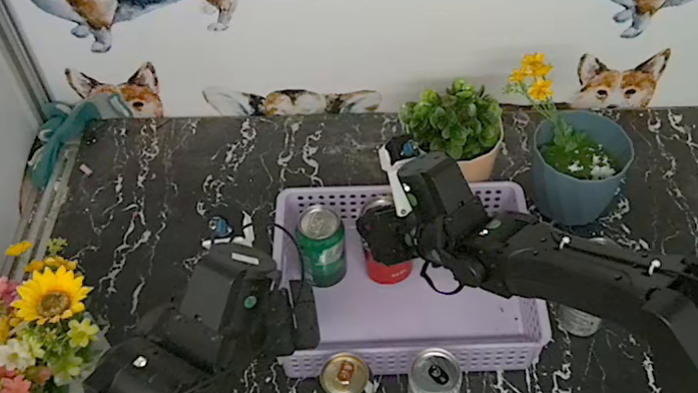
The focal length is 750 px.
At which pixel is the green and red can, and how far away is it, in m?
(344, 392), 0.824 m
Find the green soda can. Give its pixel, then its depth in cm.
(321, 237), 95.8 cm
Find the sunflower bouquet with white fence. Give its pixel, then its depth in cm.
(22, 351), 77.9 cm
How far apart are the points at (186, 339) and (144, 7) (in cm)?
68.0
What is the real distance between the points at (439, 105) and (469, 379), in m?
0.368
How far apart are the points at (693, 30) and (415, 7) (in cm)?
43.7
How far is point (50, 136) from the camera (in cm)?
120.6
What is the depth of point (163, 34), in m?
1.142
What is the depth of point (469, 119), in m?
1.039
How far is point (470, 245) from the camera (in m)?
0.737
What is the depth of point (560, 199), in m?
1.041
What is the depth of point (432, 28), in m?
1.146
